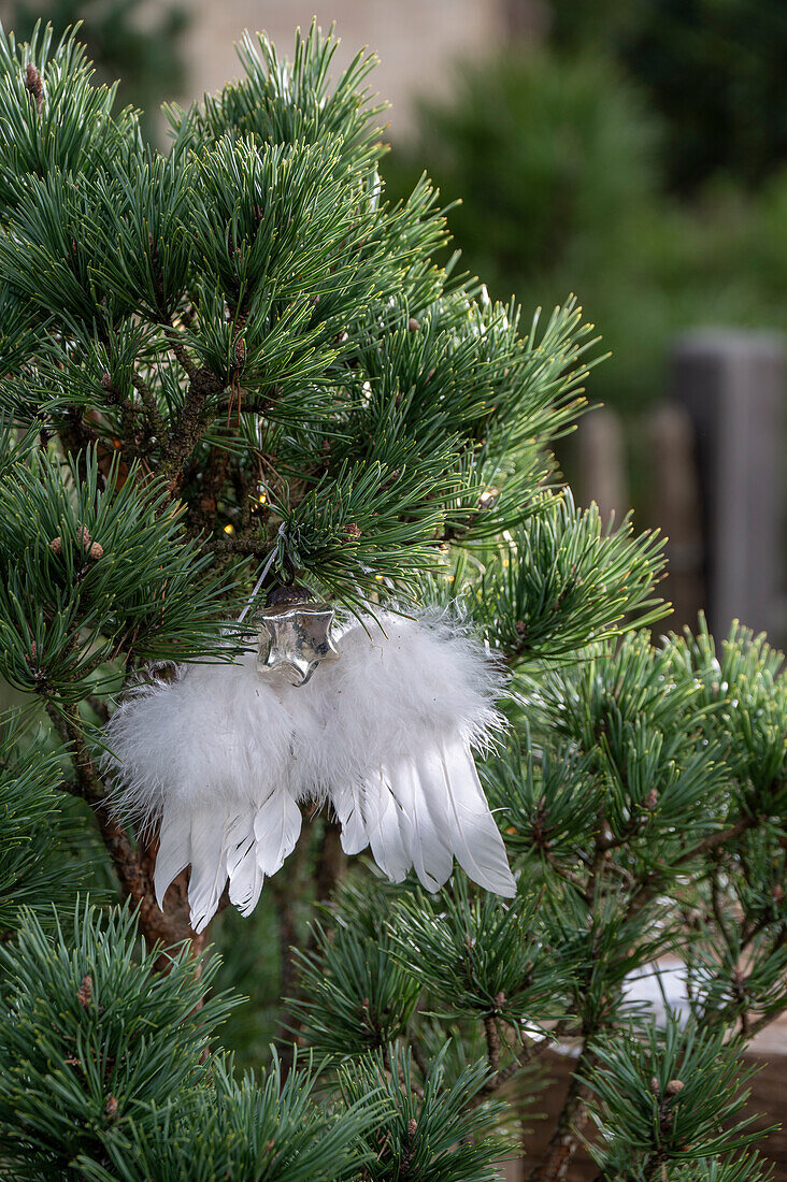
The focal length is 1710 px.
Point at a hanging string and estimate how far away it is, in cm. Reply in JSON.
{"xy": [260, 579], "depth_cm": 45.6}
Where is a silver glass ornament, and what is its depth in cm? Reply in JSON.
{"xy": [295, 635], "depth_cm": 46.2}
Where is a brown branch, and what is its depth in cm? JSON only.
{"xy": [188, 424], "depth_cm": 46.6}
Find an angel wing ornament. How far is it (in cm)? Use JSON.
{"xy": [319, 753], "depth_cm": 46.8}
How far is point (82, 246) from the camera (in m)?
0.441
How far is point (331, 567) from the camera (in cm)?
45.7
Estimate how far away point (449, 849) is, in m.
0.472
